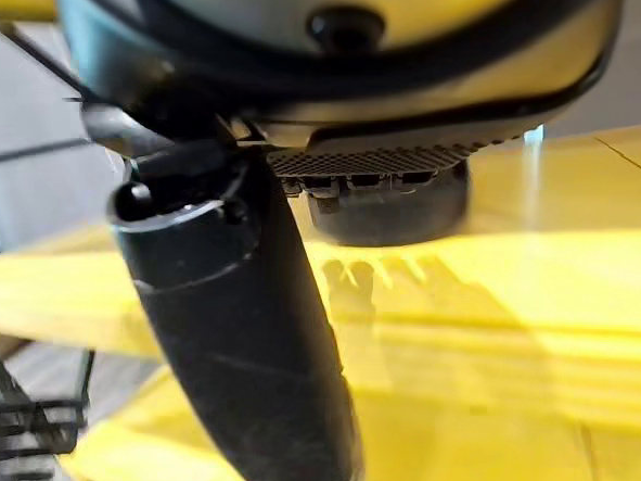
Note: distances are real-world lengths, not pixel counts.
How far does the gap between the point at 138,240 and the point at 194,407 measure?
43 mm

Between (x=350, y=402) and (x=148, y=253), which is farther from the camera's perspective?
(x=350, y=402)

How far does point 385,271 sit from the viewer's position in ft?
0.772

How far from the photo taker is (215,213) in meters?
0.061

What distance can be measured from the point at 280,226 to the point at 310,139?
0.019 metres

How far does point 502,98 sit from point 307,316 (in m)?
0.057

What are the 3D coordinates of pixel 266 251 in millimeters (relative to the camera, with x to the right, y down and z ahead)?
(-11, 2, 68)

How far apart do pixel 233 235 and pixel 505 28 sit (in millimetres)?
53

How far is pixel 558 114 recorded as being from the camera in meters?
0.060

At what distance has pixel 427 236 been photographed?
26.4 cm

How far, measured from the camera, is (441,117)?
0.186 feet

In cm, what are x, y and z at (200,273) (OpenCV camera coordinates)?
(-2.3, 0.6, 6.4)

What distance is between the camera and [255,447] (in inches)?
3.18

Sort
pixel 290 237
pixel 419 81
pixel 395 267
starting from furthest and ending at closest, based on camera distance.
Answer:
pixel 395 267, pixel 290 237, pixel 419 81

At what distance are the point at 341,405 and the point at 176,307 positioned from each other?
0.050 metres

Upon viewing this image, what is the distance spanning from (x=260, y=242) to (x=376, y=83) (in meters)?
0.036

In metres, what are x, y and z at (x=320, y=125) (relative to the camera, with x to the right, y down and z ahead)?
(0.000, -0.021, 0.059)

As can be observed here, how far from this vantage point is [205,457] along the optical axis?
581 millimetres

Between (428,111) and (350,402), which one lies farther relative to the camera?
(350,402)

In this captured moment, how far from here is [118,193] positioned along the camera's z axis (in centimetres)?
6.6

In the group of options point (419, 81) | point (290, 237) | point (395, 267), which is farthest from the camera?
point (395, 267)

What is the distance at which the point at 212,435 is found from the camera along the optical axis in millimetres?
80
